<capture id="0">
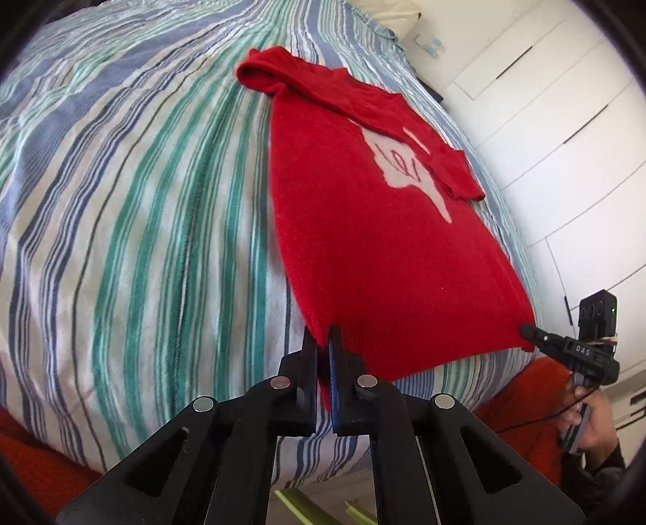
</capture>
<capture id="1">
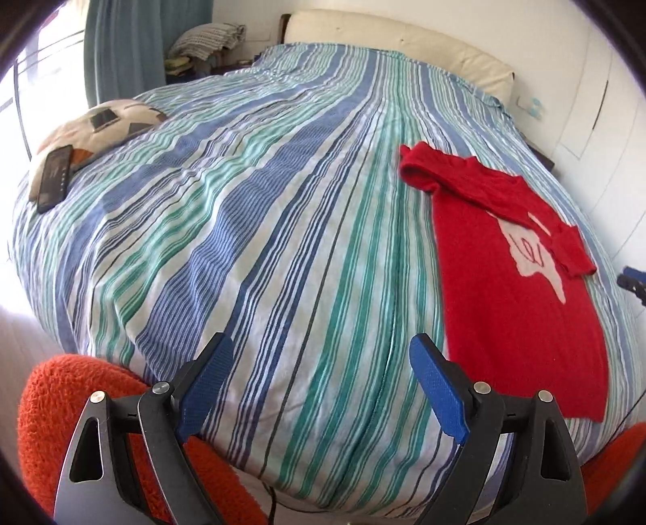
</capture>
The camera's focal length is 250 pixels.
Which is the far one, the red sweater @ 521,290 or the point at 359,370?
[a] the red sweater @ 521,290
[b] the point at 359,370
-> [a]
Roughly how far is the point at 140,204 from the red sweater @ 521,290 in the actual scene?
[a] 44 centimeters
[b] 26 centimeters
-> [a]
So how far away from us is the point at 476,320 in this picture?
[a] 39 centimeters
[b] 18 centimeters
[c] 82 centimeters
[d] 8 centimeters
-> [b]
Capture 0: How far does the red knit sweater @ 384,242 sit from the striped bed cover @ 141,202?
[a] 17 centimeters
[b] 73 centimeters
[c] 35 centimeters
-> [a]
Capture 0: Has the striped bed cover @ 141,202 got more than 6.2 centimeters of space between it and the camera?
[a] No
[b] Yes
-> [b]
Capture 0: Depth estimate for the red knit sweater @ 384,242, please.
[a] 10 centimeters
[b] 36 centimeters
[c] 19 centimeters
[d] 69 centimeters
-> [c]
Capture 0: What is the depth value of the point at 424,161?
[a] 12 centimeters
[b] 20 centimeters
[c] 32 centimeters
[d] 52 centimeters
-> [c]
